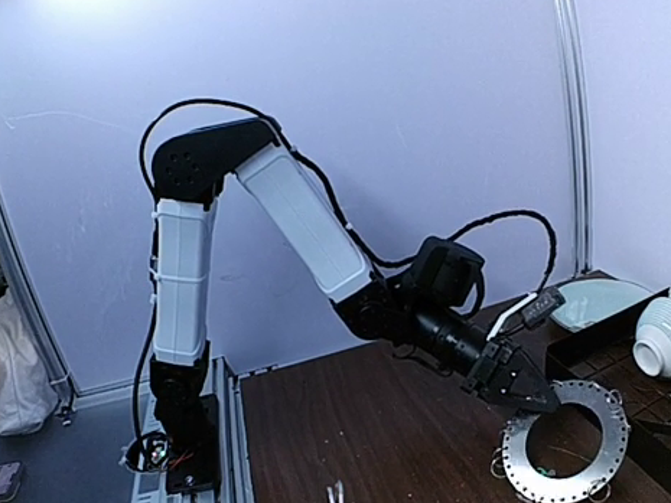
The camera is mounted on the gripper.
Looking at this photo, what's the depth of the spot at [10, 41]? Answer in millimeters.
583 mm
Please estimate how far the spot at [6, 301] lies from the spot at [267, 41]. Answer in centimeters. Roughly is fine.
65 cm
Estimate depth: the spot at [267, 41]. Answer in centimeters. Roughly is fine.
68 cm
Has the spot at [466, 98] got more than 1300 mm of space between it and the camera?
No
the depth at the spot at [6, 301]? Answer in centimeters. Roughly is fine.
77 cm
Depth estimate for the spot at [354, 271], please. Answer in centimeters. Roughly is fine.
51 cm
